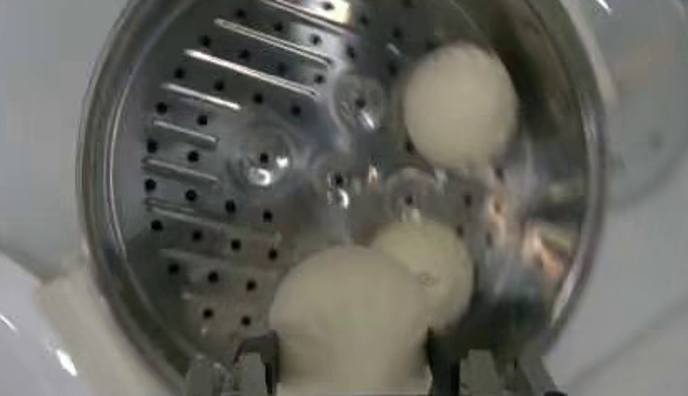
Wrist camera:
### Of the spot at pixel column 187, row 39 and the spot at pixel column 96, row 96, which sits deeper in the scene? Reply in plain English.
It's the spot at pixel column 187, row 39.

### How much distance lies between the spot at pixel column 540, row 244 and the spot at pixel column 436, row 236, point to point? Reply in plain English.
Around 2.8 inches.

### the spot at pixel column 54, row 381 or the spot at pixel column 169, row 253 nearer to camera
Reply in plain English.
It looks like the spot at pixel column 169, row 253 is nearer.

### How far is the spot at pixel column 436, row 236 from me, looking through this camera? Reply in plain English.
That's 14.0 inches.

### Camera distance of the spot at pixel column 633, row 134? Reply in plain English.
23.5 inches from the camera.

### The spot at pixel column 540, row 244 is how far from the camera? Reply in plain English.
It's about 14.5 inches away.

